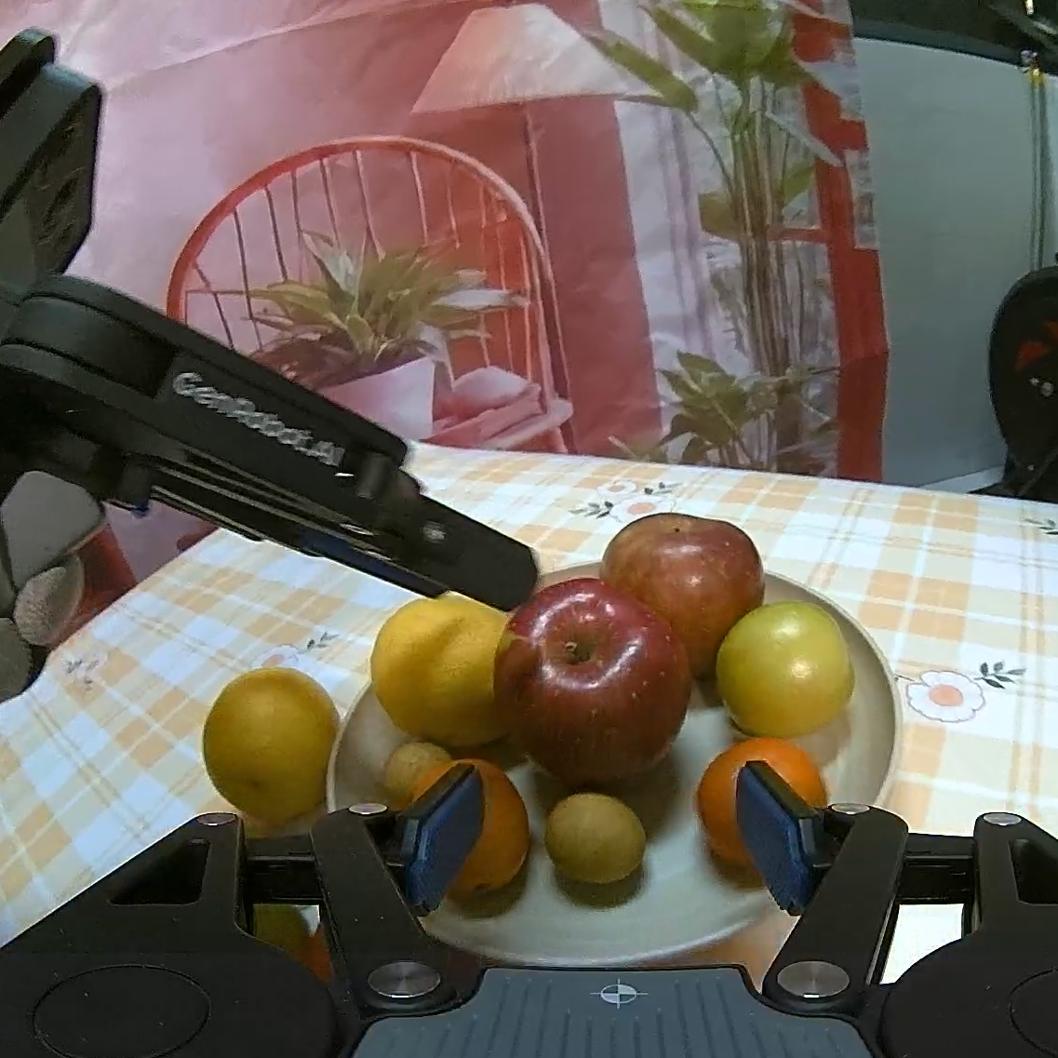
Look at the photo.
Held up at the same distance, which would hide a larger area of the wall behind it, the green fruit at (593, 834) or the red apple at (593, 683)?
the red apple
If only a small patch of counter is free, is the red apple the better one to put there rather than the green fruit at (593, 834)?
no
